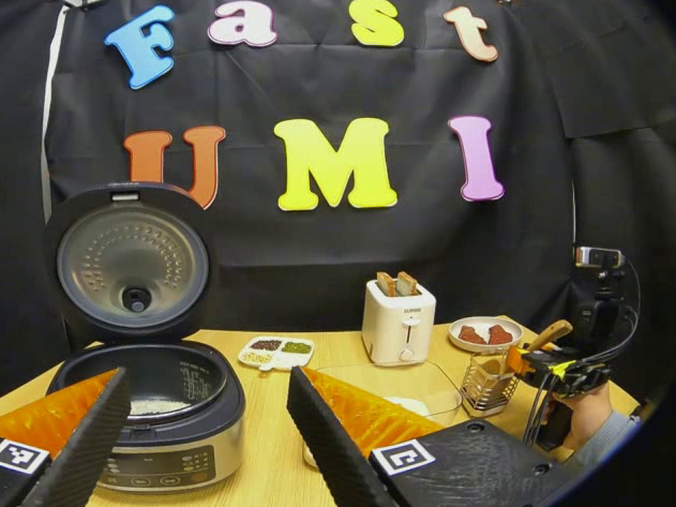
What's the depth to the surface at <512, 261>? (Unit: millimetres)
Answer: 966 mm.
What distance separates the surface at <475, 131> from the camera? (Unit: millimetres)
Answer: 925 mm.
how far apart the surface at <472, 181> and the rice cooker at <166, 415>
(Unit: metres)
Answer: 0.97 m.
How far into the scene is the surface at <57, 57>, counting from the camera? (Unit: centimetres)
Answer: 67 cm.
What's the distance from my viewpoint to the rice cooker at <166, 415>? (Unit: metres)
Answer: 0.25 m.
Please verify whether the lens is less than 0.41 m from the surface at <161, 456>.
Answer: Yes.
